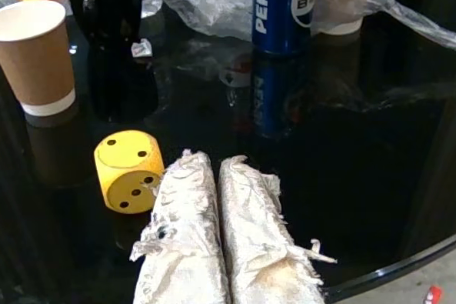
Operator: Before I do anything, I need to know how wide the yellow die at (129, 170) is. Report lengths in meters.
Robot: 0.051
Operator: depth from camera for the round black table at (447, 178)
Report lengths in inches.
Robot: 15.9
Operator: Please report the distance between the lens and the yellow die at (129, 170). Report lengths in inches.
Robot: 14.5
